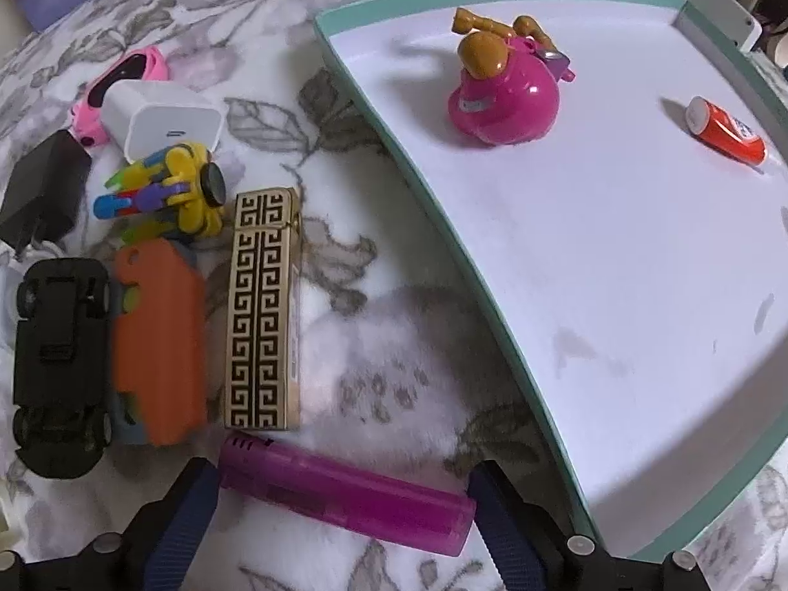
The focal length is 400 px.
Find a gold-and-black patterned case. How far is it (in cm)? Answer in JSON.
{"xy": [260, 389], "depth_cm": 11.4}
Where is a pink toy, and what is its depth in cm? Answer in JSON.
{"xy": [504, 100], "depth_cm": 10.1}
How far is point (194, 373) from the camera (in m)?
0.12
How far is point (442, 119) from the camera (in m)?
0.13
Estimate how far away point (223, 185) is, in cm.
13.1
